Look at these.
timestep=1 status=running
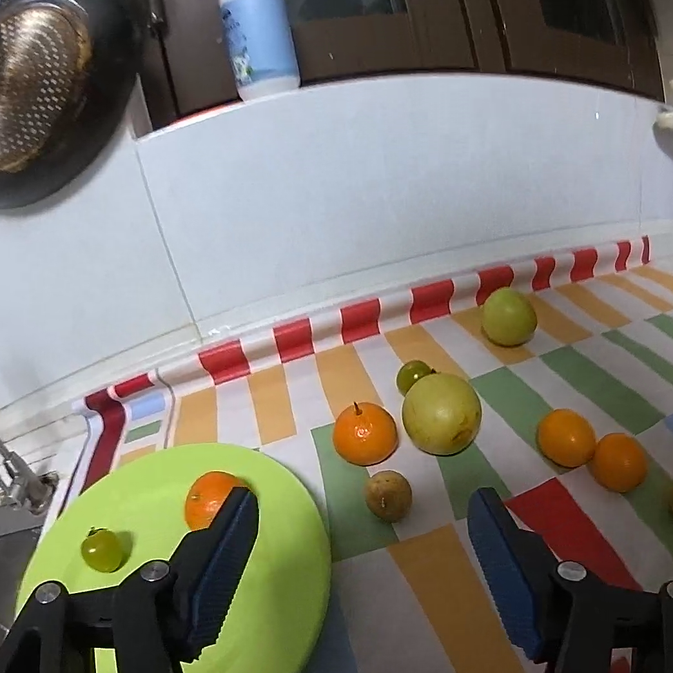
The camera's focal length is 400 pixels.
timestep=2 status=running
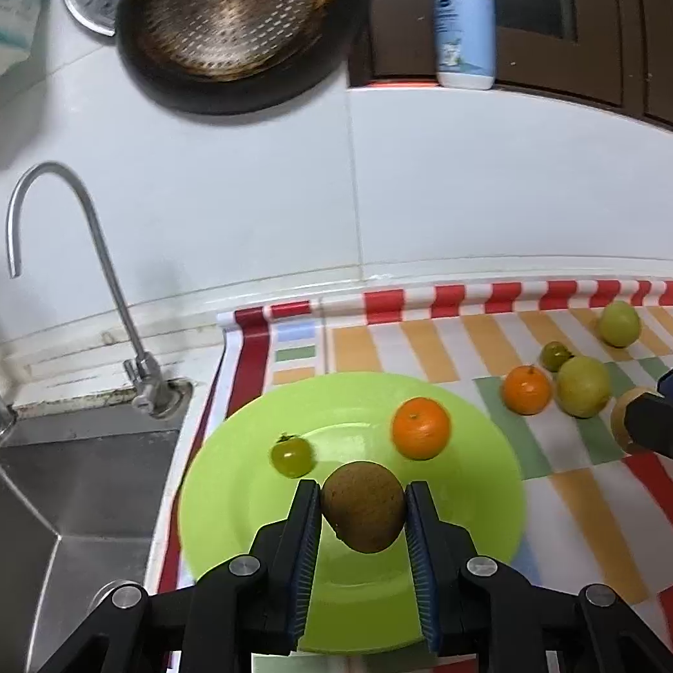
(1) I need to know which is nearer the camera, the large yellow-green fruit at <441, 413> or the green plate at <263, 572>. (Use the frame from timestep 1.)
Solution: The green plate, I think.
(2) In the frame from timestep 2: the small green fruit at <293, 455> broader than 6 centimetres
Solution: no
